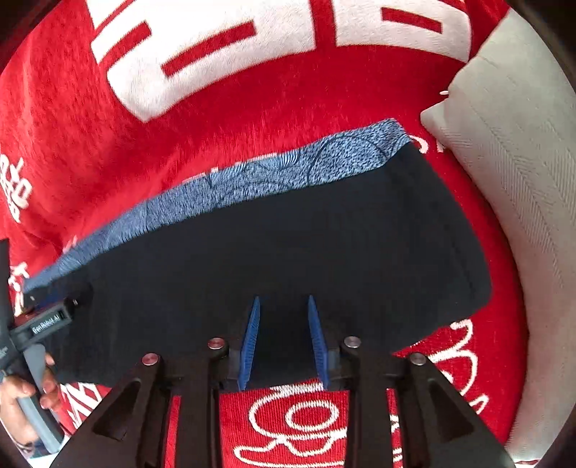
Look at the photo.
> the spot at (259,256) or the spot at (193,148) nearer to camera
the spot at (259,256)
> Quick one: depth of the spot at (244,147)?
about 21.5 cm
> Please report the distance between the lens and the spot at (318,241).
about 15.7 cm
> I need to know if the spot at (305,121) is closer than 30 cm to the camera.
yes
